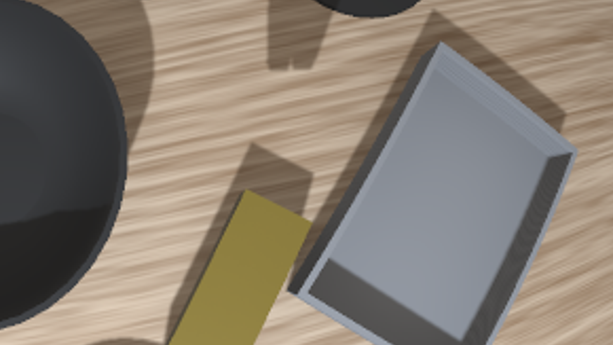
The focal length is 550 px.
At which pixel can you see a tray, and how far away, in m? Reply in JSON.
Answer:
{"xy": [440, 221], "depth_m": 0.272}

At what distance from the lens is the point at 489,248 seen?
0.908 feet

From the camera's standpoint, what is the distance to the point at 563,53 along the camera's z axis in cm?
30.9

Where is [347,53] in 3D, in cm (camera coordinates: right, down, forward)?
(2.2, -6.0, 27.5)

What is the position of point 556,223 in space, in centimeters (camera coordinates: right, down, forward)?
(14.4, 2.9, 29.3)

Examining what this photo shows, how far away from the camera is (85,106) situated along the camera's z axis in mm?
222

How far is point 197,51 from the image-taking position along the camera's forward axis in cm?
25.7

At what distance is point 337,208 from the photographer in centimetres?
26.1

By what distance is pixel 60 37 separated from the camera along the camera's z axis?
20.5cm

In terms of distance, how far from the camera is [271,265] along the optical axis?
22.9cm

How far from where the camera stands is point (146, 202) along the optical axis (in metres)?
0.24

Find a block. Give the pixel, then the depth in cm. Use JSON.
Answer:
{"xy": [235, 291], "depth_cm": 22.4}
